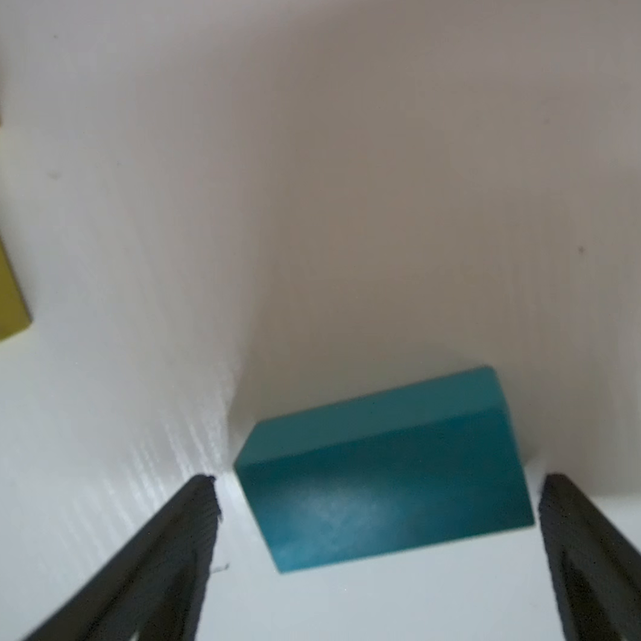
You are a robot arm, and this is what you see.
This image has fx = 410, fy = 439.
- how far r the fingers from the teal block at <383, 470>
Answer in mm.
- 17 millimeters
